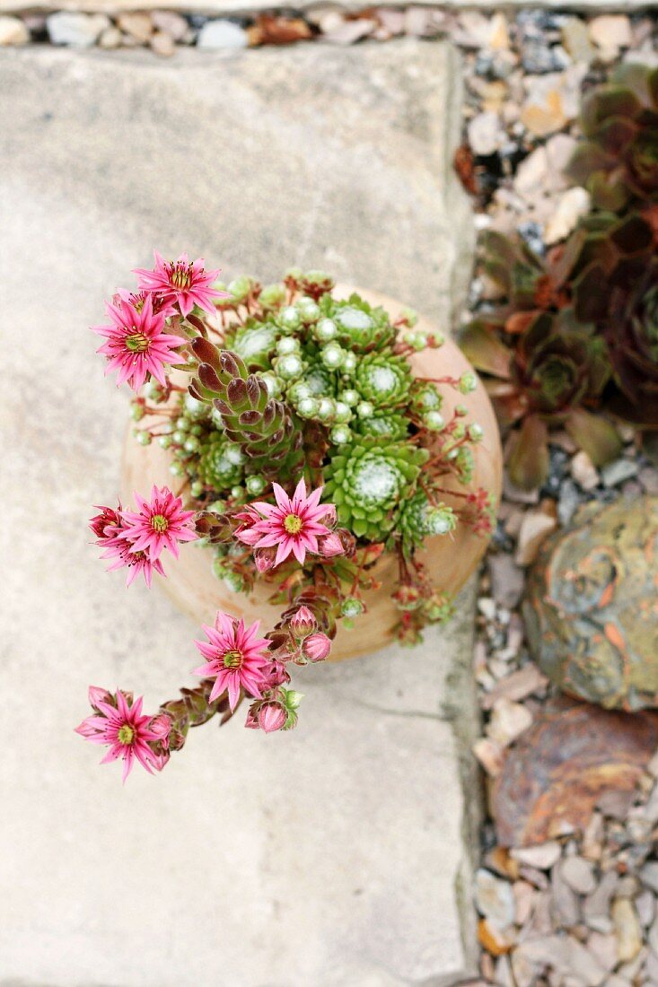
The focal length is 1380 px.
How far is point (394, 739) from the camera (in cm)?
80.7
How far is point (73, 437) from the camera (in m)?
0.804
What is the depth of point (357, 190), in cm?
82.7
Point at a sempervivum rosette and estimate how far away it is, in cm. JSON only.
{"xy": [372, 484], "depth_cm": 56.2}
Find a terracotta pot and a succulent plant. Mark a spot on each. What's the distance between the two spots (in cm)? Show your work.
Terracotta pot: pixel (380, 605), depth ≈ 63.6 cm
Succulent plant: pixel (320, 434), depth ≈ 59.0 cm
Offset in the image plane ≈ 8.1 cm
Depth offset = 63.6 − 59.0 = 4.6 cm
Straight-line distance = √(offset in the image plane² + depth offset²) = √(8.1² + 4.6²) = 9.3 cm
